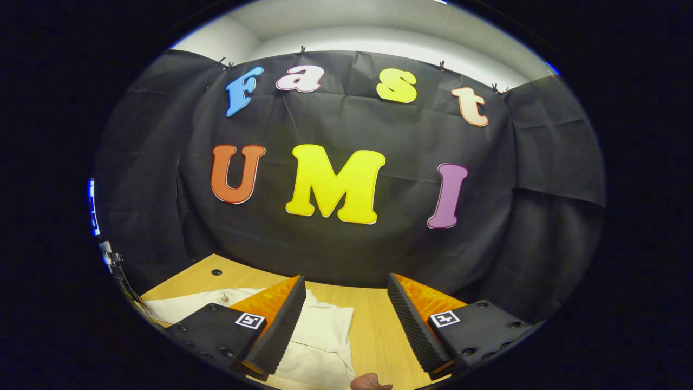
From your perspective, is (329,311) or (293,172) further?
(293,172)

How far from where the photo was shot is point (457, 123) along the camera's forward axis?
0.637 m

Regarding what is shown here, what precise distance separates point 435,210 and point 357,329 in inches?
23.38

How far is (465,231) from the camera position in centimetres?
65.9

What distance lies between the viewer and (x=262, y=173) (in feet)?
2.130

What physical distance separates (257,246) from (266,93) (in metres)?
0.820

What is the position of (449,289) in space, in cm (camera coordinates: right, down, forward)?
(52.9, 53.4, 67.8)

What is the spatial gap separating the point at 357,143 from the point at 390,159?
15.2 centimetres

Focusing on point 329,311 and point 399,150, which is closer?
point 329,311

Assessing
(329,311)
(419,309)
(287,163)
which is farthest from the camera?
(287,163)

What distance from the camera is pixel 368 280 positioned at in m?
0.696

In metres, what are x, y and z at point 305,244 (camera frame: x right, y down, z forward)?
(-0.176, 0.209, 0.674)

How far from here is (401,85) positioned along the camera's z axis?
649 mm

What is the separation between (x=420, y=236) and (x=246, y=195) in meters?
0.766

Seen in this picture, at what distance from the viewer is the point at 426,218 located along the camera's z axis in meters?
0.662

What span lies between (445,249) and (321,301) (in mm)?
590

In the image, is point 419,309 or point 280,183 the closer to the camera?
point 419,309

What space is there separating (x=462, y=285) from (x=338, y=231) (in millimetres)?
750

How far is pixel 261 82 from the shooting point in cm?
62.1

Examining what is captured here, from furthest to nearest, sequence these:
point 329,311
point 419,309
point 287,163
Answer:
point 287,163
point 329,311
point 419,309

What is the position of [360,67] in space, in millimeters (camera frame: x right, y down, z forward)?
(63, -759, 637)

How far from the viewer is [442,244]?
669 millimetres

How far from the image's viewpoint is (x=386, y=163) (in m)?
0.655
